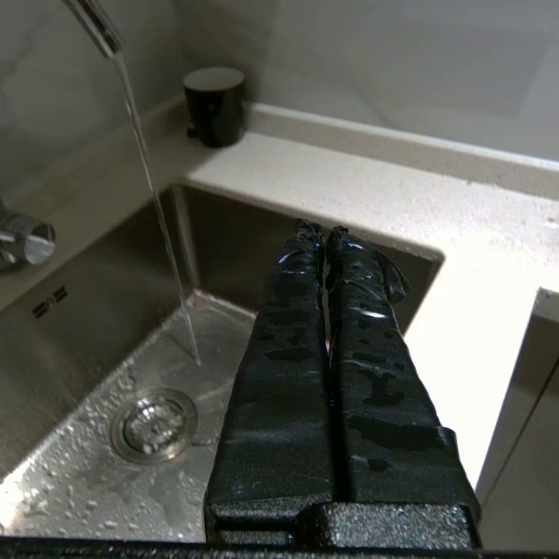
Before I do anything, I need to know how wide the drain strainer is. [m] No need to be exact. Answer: 0.11
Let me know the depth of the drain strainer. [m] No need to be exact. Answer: 0.68
